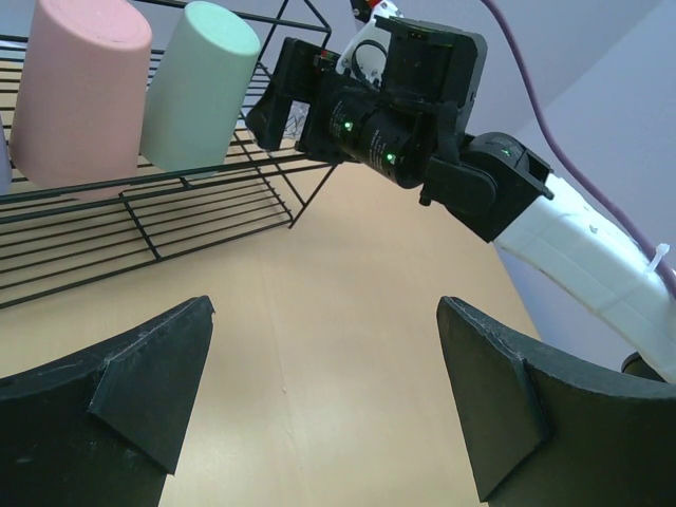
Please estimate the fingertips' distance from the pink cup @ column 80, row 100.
0.216 metres
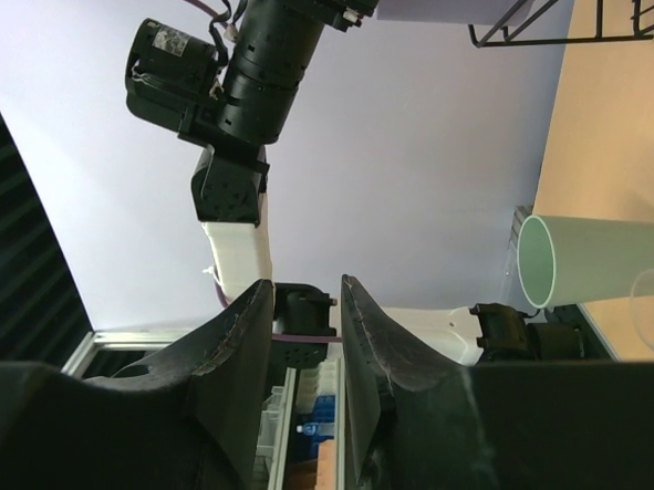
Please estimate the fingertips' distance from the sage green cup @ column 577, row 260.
0.307 metres
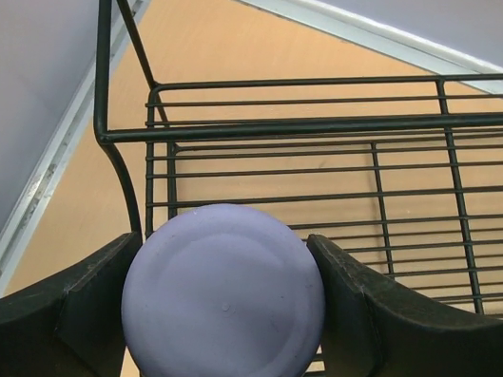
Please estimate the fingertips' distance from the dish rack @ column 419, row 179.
0.327 metres
